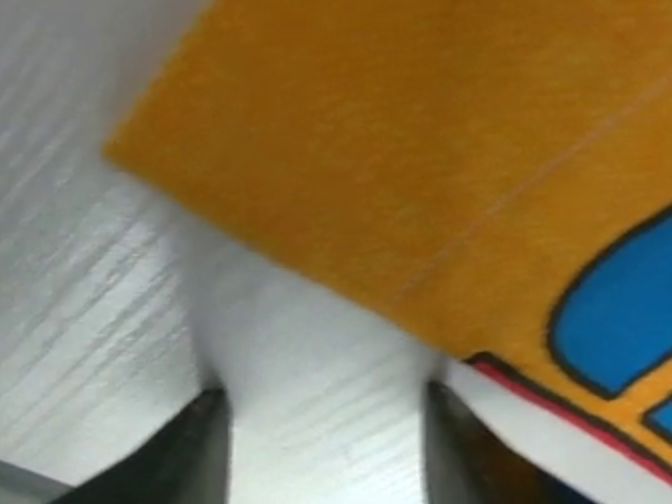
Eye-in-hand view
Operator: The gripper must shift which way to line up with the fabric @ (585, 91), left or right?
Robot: right
